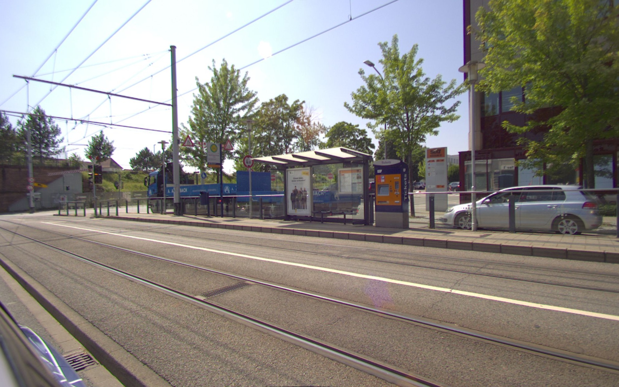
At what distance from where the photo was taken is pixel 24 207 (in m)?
40.9

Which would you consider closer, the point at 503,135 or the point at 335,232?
the point at 335,232

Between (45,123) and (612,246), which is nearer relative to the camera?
(612,246)

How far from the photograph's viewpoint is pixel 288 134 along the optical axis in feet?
156

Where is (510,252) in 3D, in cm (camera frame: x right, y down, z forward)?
(387, 109, 604)

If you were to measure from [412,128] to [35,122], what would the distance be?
54213 mm

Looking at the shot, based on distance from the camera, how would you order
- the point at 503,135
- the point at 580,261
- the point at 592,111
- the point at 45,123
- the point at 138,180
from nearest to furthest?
the point at 580,261 → the point at 592,111 → the point at 503,135 → the point at 45,123 → the point at 138,180

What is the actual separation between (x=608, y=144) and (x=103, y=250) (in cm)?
1946

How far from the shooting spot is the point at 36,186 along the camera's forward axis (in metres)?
38.1

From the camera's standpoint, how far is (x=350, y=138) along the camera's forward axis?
59.8 metres

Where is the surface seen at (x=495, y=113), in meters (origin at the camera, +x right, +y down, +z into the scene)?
(11.53, -4.65, 19.47)

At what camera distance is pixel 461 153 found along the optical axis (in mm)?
17813

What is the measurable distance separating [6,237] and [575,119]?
20.4 metres

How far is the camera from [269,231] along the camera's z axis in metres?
10.5

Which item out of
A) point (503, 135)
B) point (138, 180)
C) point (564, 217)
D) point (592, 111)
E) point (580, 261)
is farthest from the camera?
point (138, 180)

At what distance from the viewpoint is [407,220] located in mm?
9644

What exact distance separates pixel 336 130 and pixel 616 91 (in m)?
45.5

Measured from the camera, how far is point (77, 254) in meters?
7.66

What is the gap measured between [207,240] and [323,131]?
4465cm

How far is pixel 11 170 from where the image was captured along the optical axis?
131ft

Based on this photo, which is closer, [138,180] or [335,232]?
[335,232]

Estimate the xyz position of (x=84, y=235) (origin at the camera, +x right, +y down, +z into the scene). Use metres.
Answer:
(-7.65, 1.47, 11.19)

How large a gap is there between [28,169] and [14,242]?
1601 inches
